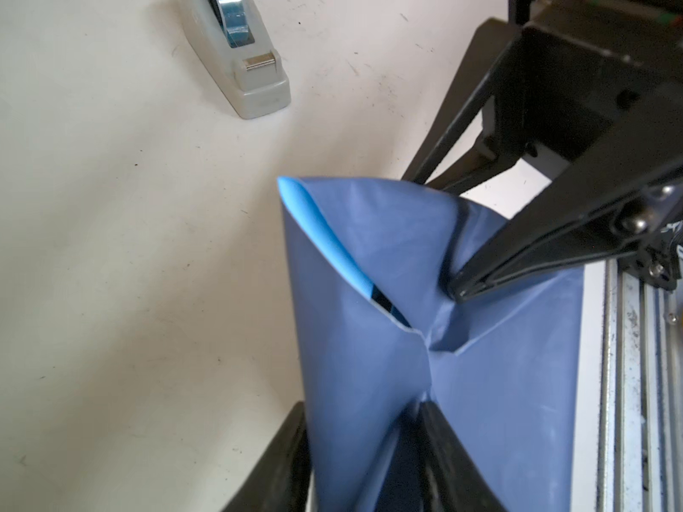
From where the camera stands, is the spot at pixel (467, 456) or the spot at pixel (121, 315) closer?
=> the spot at pixel (467, 456)
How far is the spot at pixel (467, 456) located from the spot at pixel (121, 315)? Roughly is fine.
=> I get 23cm.
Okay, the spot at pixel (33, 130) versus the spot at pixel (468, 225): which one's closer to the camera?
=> Going with the spot at pixel (468, 225).
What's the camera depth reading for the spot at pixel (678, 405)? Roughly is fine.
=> I'd estimate 25cm.
